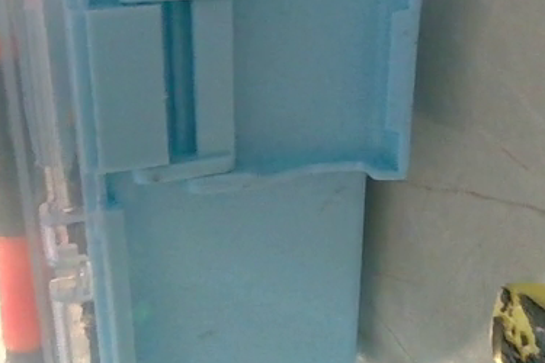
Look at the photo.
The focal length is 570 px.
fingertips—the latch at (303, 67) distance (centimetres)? Approximately 5.3 centimetres.
